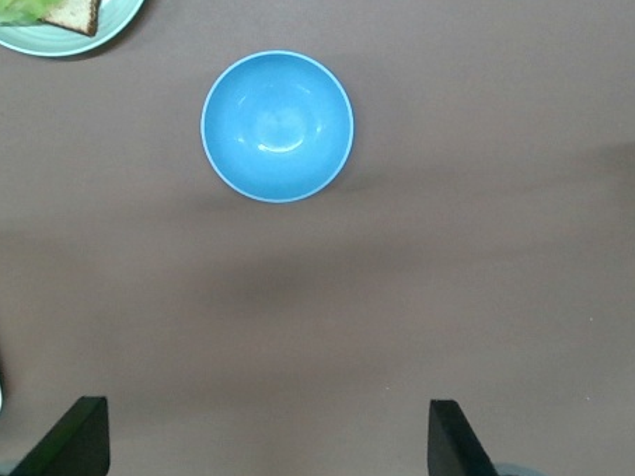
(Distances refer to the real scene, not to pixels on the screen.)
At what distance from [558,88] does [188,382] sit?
49.2 cm

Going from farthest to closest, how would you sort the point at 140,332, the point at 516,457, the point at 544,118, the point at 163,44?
the point at 516,457 → the point at 140,332 → the point at 544,118 → the point at 163,44

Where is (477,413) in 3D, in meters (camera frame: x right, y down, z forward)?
(0.181, 0.198, 0.629)

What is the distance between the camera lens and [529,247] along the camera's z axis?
1.883 ft

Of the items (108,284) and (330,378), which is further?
(330,378)

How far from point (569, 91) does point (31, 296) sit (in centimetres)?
58.7

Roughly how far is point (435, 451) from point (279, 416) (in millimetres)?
500

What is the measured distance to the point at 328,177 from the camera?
0.485 meters

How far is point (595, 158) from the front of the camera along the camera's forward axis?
0.550 meters

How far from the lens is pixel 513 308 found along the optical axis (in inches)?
23.37

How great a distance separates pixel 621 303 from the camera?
597mm

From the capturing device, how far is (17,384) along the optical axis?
59.5 cm

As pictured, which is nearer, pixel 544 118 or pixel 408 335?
pixel 544 118

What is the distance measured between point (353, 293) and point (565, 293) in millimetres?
228

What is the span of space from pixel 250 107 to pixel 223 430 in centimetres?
36.4

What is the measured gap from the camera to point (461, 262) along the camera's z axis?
575mm

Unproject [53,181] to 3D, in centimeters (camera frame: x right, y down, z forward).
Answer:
(-26.3, -5.7, 53.2)

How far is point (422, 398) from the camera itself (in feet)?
2.036

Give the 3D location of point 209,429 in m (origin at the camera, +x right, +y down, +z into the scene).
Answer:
(-0.122, 0.215, 0.621)

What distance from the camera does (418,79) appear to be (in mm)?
519

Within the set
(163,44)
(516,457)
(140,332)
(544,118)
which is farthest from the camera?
(516,457)

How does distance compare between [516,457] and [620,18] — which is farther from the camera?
[516,457]

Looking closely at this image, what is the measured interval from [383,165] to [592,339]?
30.7 centimetres
